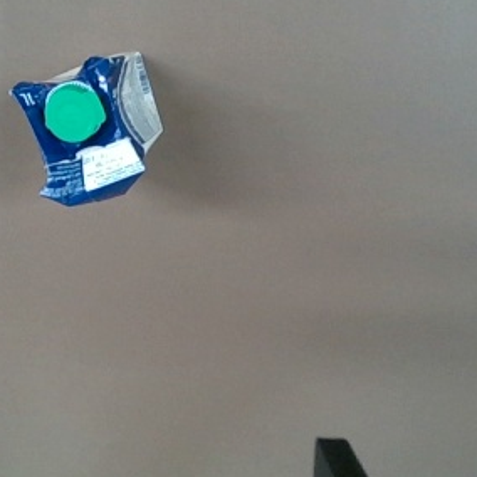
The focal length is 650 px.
What gripper opening do I need for the green cap? Use meters. Just the number. 0.033
